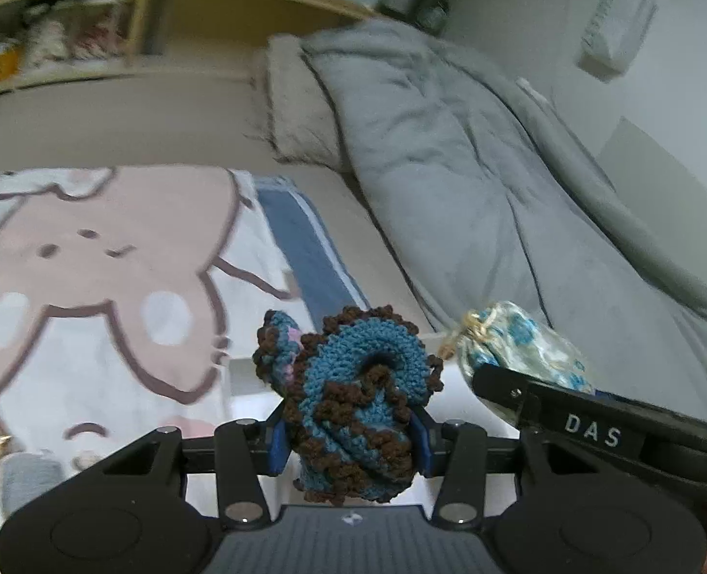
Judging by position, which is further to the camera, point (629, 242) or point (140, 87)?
point (140, 87)

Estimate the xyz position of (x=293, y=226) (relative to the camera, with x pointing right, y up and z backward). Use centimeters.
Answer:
(-7.0, 7.3, -42.3)

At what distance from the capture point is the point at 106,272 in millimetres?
281

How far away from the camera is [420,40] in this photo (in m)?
0.653

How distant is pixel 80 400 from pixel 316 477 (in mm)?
203

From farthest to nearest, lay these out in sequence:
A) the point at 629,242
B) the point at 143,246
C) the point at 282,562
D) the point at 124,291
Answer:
1. the point at 629,242
2. the point at 143,246
3. the point at 124,291
4. the point at 282,562

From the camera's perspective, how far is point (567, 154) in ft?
1.816

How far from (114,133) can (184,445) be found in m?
0.612

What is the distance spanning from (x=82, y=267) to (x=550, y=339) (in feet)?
1.248

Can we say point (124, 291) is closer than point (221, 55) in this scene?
Yes

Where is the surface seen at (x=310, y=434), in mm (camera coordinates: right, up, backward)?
(-14, -47, -109)

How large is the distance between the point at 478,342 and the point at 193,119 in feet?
2.184

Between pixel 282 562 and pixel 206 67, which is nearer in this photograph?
pixel 282 562

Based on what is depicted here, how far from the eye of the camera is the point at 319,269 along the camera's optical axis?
15.29 inches

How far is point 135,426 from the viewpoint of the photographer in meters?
0.203

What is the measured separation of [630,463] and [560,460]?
0.025 m

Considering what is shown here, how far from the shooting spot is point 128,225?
1.084ft

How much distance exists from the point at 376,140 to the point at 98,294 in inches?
17.08

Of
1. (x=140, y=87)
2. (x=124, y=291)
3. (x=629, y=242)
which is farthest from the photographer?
(x=140, y=87)

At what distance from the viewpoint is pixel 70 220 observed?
303mm

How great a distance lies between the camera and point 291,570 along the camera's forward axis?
42mm

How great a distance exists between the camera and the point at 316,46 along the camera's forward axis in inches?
22.64

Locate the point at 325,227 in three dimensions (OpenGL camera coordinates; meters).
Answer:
(-0.035, 0.076, -0.455)
